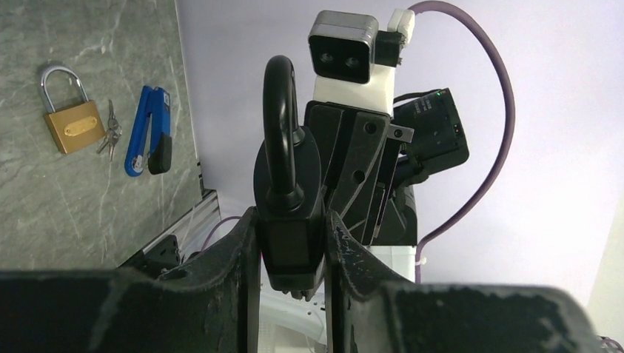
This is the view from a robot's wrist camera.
Q1. Which object, the surface at x=14, y=132 or the surface at x=466, y=38, has more distance to the camera? Answer in a sentence.
A1. From the camera's viewpoint, the farther of the surface at x=14, y=132 and the surface at x=466, y=38 is the surface at x=466, y=38.

Q2. How far is the surface at x=179, y=166 from where the picture was taken? Roughly is fine. Answer in a sentence.
A2. The surface at x=179, y=166 appears at a camera distance of 64 centimetres.

Q3. Who's farther from the camera here, the surface at x=420, y=119 or the surface at x=283, y=195? Answer in a sentence.
A3. Comparing the surface at x=283, y=195 and the surface at x=420, y=119, the more distant object is the surface at x=420, y=119.

